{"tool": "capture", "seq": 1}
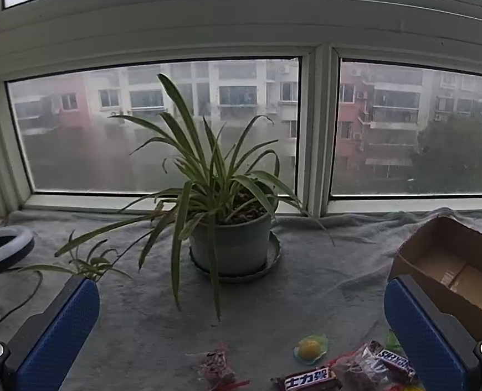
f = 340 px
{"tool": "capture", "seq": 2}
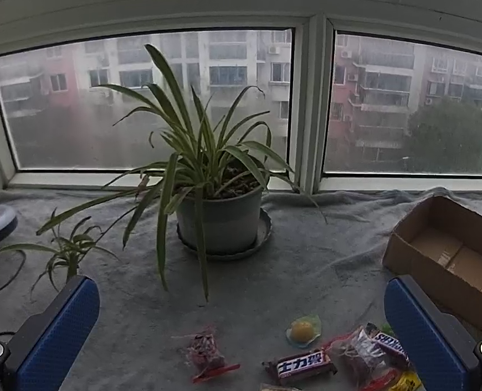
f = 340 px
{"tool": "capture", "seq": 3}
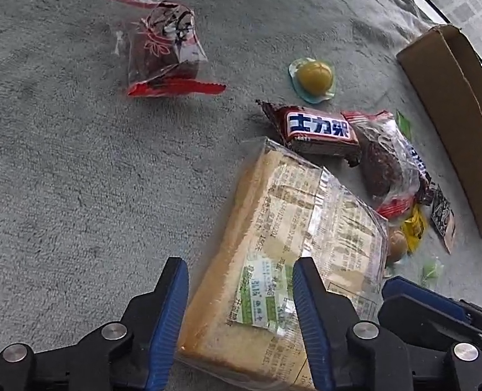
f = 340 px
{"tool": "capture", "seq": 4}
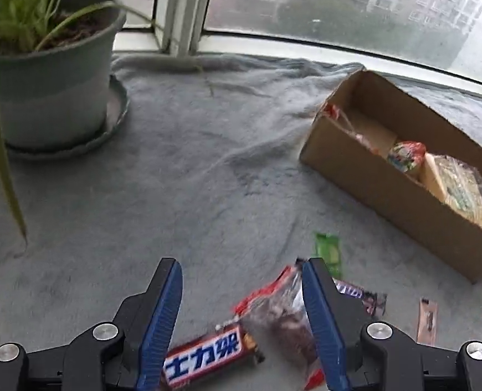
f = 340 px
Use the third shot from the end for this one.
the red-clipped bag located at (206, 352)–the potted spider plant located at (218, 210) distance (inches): 7.2
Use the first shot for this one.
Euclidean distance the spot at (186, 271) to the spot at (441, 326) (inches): 19.3
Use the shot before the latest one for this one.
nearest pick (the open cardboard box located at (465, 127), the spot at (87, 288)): spot at (87, 288)
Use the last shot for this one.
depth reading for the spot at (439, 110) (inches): 21.0
